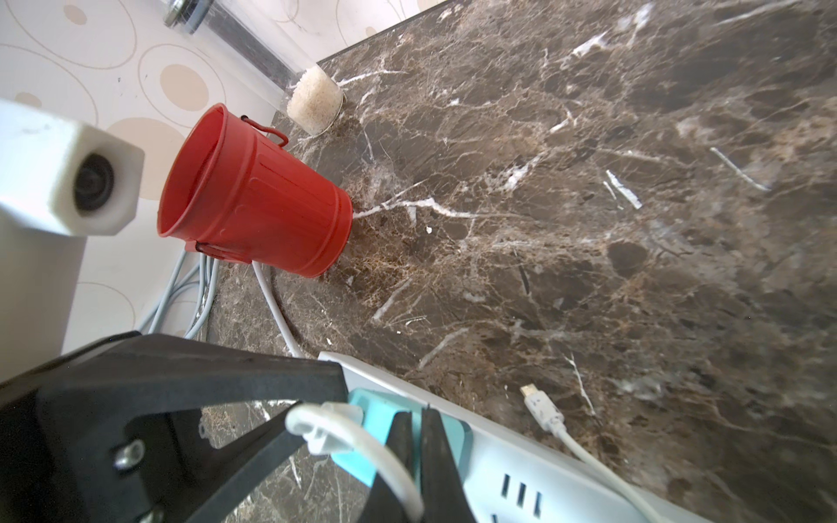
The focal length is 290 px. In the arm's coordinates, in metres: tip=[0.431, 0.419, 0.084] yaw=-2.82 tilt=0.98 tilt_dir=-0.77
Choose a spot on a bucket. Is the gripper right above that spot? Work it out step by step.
Bucket: pixel (253, 195)
Going straight down, the gripper lands at: (419, 426)
Offset right in the picture ≈ -0.135 m
Offset up in the picture ≈ 0.124 m
Picture right, in the arm's axes = (cos(yaw), sin(yaw)) = (cos(-2.82), sin(-2.82)) = (-0.949, -0.316)
Picture up, in the arm's axes = (-sin(yaw), cos(yaw)) = (0.316, -0.949)
Move = offset right · picture right + offset up · picture up = -0.135 · (-0.949, -0.316) + 0.124 · (0.316, -0.949) = (0.167, -0.075) m
Goal = tip + move = (0.431, 0.419) + (0.167, -0.075) = (0.598, 0.344) m
Length of the move = √(0.167² + (-0.075)²) = 0.183 m
Lined up (within 0.02 m)? 0.183 ≥ 0.02, so no
